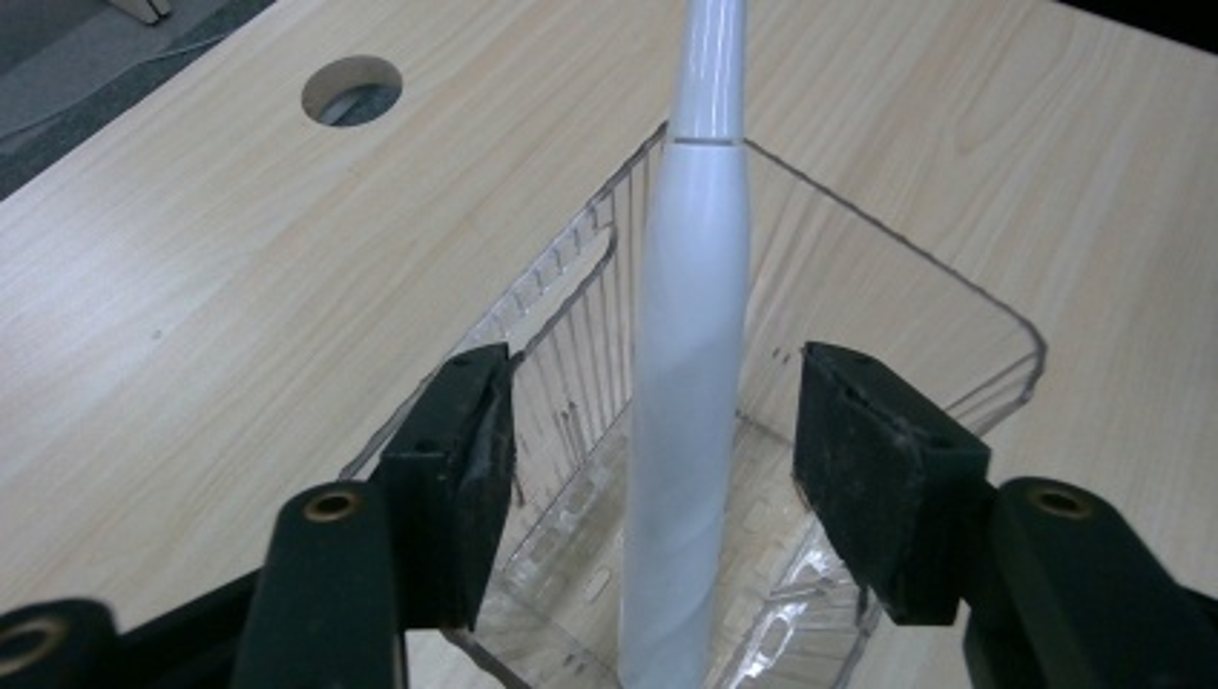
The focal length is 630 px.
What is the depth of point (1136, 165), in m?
0.278
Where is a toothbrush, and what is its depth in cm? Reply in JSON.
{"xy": [696, 245], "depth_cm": 12.6}
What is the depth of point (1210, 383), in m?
0.231
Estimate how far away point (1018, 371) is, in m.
0.123
